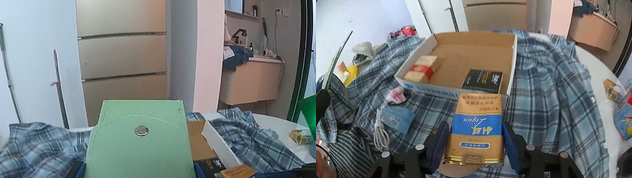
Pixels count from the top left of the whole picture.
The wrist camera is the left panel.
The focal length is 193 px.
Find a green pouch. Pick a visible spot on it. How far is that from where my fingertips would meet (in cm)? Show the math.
Where the fingertips would meet: at (140, 163), depth ≈ 13.1 cm
Green pouch: at (138, 159), depth ≈ 11.5 cm
Ahead = object depth - fingertip depth = 11.5 - 13.1 = -1.6 cm
Right of the fingertips ≈ -0.1 cm
Down from the fingertips ≈ -0.7 cm
Total distance = √(ahead² + right² + down²) = √((-1.6)² + (-0.1)² + (-0.7)²) = 1.7 cm
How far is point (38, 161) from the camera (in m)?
0.335
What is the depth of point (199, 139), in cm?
44.3
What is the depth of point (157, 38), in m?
1.092
